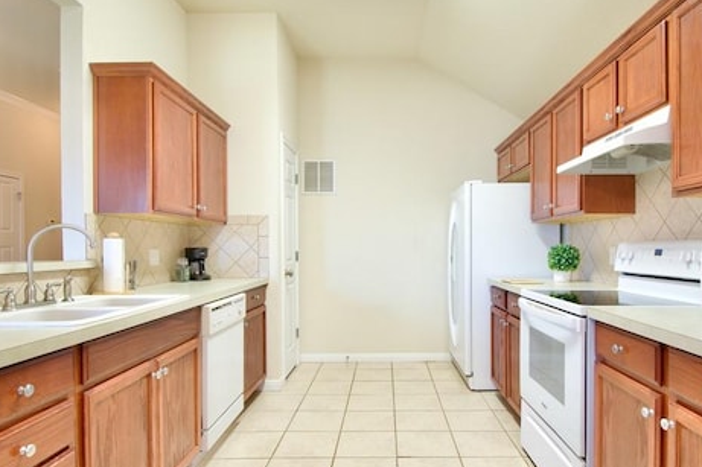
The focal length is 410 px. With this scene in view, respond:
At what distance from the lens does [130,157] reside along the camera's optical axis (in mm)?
2290

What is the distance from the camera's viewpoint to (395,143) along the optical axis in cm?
400

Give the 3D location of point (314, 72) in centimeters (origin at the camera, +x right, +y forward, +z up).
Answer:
(-34, 408, 157)

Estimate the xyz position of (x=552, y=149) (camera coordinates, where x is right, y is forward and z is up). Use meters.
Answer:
(1.31, 2.56, 0.54)

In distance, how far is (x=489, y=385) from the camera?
3076 millimetres

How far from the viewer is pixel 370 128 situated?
402cm

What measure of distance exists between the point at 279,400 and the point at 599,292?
2282 mm

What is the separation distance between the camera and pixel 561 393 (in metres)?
1.74

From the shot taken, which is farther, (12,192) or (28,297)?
(12,192)

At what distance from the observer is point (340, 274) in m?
4.01

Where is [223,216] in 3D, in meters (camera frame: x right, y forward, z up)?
(-0.95, 3.22, 0.12)

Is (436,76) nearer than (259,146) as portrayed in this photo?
No

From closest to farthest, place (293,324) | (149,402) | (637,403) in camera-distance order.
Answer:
(637,403) < (149,402) < (293,324)

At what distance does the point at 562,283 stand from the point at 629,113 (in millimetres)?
1186

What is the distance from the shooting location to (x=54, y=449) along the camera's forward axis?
3.94 ft

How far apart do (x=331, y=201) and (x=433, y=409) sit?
212cm

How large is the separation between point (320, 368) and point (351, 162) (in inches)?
78.1

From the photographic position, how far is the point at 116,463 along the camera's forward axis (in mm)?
1469

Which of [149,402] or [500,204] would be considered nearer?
[149,402]

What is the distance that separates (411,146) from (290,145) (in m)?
1.18

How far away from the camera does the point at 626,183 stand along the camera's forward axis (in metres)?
2.24

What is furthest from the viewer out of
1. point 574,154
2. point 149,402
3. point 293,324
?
point 293,324

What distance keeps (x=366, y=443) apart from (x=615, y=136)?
6.73 ft
